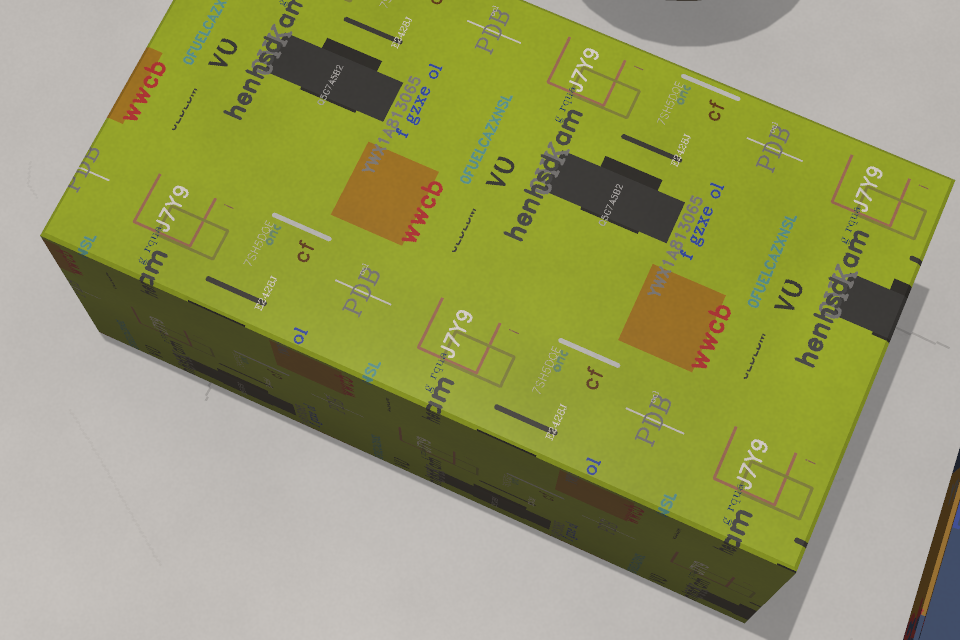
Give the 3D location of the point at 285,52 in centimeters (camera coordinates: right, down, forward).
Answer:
(-3.9, -5.4, 37.4)

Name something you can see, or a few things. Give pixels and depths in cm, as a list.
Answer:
- box (509,266): 36.0 cm

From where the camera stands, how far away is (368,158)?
36.7 cm

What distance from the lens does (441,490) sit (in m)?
0.413

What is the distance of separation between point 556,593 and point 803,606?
5.4cm

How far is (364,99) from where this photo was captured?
0.371 metres

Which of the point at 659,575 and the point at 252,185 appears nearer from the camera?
the point at 252,185

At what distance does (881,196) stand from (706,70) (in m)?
0.091

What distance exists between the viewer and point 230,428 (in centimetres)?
41.7

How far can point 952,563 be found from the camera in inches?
15.63

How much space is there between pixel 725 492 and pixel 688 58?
0.138 meters

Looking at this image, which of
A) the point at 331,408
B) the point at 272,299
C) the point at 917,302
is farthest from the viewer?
the point at 917,302

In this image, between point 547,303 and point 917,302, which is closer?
point 547,303

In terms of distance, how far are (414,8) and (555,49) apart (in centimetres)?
3.0

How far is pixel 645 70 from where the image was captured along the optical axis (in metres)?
0.373

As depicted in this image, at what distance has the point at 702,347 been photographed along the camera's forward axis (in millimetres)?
356

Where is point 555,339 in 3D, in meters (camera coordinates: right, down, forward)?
(0.015, 0.004, 0.356)

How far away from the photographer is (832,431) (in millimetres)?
351
